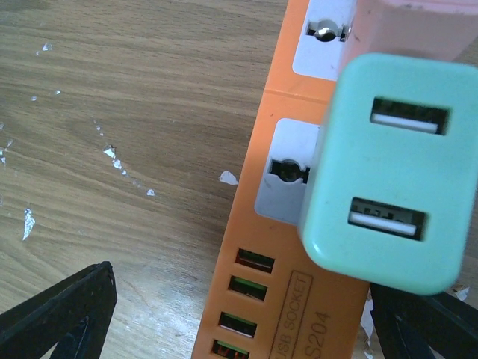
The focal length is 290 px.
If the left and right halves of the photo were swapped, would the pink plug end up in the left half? yes
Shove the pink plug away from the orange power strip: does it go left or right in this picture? right
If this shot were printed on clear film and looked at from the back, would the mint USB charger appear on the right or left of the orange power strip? left
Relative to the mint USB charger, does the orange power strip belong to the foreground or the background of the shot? the background
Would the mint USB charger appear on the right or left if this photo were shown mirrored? left
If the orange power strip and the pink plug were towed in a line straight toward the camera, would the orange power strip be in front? no
